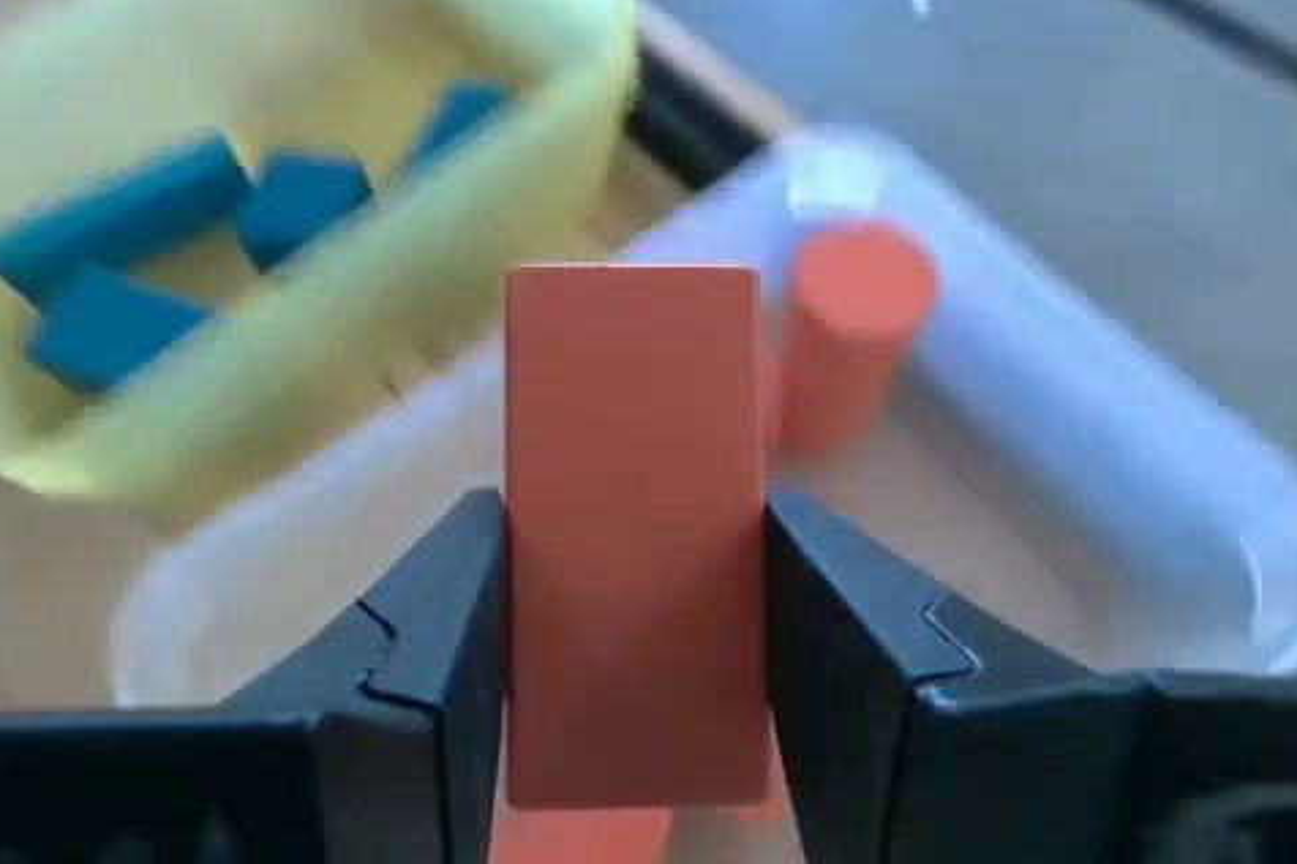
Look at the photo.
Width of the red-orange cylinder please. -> Probably around 2.6 cm.
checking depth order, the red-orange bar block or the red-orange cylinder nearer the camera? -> The closer one is the red-orange bar block.
